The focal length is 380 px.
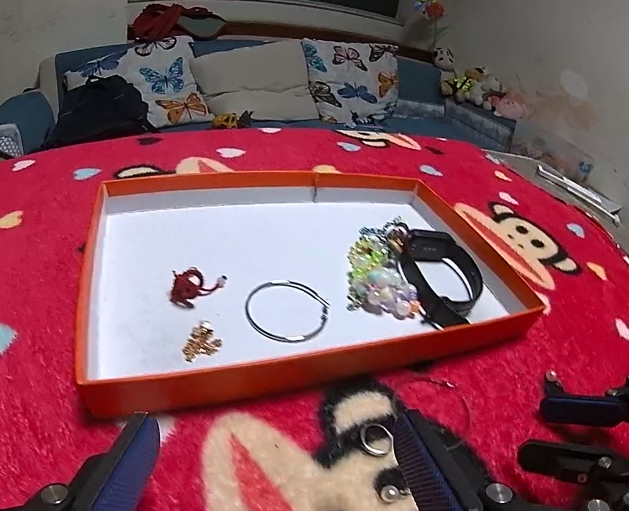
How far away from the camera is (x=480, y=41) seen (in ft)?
6.777

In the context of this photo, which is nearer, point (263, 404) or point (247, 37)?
point (263, 404)

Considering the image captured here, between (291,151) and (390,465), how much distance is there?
37.6 centimetres

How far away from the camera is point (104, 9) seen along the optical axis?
4.491ft

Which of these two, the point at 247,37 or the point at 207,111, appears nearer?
the point at 207,111

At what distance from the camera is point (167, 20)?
59.72 inches

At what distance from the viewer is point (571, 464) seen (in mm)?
127

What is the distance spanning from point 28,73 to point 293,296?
6.501 ft

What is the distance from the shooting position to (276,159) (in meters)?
0.424

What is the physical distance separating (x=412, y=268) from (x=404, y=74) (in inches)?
86.92

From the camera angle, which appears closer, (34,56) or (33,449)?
(33,449)

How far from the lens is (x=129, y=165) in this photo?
37.0 cm

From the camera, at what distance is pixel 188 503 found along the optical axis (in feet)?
0.413

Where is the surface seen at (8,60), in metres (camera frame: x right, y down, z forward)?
(-1.410, -1.040, 1.225)

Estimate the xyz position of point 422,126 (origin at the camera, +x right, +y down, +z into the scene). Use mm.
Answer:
(626, -754, 2064)

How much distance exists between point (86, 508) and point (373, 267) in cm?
22.7

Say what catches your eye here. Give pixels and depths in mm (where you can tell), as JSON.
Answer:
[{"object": "thin hoop", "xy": [451, 410]}, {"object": "bead bracelet", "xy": [377, 279]}, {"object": "black watch", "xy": [442, 279], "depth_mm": 292}, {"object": "silver hoop", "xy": [288, 312]}, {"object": "stud", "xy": [389, 493], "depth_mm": 143}, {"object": "red charm", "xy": [192, 285], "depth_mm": 216}]

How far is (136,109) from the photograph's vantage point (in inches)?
49.38
